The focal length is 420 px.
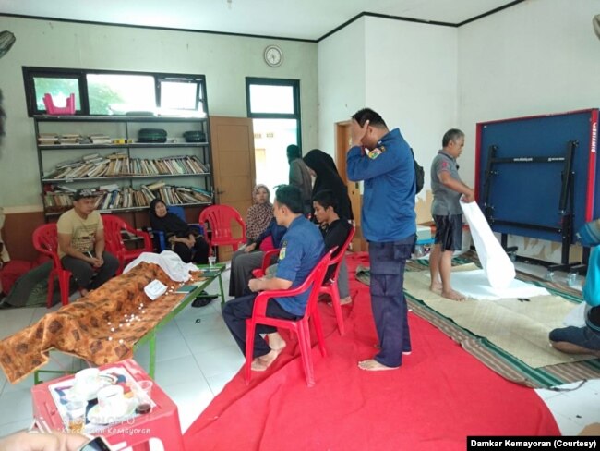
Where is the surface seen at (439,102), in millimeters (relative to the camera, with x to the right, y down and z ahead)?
(1975, -1740, 5867)

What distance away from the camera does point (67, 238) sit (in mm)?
3715

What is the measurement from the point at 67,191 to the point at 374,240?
4187 millimetres

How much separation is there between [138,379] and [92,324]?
818 mm

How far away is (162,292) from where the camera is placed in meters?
2.89

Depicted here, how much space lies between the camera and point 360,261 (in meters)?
5.20

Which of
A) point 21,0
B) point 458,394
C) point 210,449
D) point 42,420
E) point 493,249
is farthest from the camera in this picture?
point 21,0

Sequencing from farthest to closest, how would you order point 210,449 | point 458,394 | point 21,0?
point 21,0 → point 458,394 → point 210,449

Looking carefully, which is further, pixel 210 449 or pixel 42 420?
pixel 210 449

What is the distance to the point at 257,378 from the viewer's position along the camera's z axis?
2.47m

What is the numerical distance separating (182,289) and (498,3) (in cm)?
492

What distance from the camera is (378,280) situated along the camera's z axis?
7.97 feet

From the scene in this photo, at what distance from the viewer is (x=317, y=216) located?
10.5 ft

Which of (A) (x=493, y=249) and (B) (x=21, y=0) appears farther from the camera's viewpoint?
(B) (x=21, y=0)

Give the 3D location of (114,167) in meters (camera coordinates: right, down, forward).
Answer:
(-2.31, -0.72, 5.18)

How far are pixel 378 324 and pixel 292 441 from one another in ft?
2.86

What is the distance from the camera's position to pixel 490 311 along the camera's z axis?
10.8ft

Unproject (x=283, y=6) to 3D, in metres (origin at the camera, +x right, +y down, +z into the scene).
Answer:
(-0.19, -2.57, 4.89)

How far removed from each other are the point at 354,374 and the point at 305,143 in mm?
4582

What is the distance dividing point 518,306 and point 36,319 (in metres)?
4.16

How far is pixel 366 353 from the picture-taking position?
2.73 metres

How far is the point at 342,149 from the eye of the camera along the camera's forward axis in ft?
20.1

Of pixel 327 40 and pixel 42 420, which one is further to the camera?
pixel 327 40
